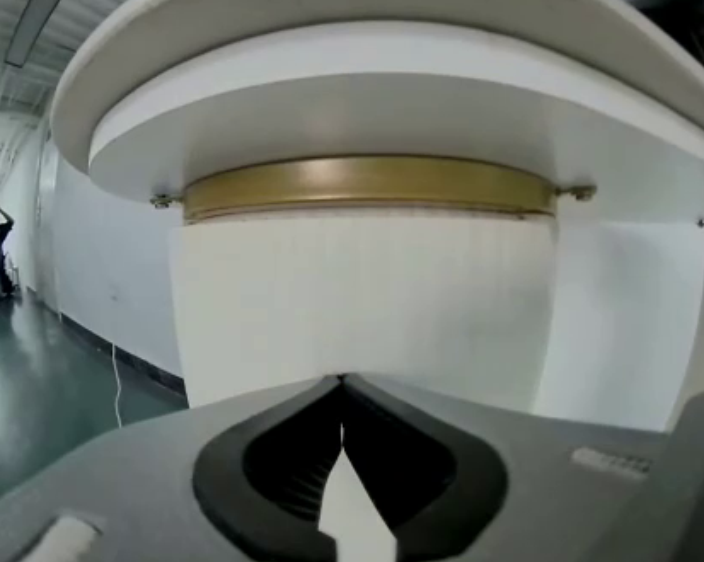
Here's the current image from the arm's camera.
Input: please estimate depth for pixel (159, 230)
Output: ~900 mm
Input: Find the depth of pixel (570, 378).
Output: ~547 mm
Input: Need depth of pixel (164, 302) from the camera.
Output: ~940 mm
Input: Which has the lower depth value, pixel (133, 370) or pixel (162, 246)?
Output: pixel (162, 246)
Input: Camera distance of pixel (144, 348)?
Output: ~1038 mm
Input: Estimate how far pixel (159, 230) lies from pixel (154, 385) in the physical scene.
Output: ~721 mm
